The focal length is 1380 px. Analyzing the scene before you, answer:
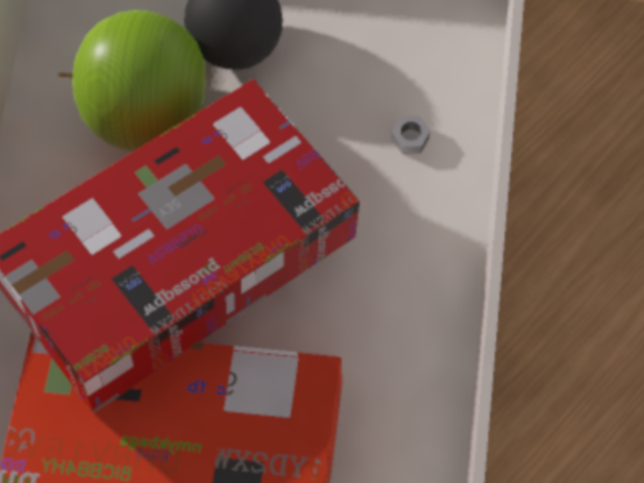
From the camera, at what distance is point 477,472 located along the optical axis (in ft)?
2.157

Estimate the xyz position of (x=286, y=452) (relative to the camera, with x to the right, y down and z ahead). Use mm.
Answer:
(-18, 107, 696)

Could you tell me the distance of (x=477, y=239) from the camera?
0.782 meters

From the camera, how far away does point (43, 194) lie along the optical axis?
80.4 cm

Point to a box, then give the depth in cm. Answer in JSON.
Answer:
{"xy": [183, 441], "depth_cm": 70.0}

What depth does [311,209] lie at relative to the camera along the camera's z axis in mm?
719

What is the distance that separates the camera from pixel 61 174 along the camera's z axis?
808 mm

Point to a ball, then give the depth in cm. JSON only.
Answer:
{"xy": [234, 18], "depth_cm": 78.2}

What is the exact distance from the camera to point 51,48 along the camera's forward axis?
0.841 m

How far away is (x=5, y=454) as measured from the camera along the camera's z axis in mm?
700

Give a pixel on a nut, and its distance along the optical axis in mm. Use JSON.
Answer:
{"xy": [411, 125], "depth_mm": 806}

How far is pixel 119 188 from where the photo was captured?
72.1cm
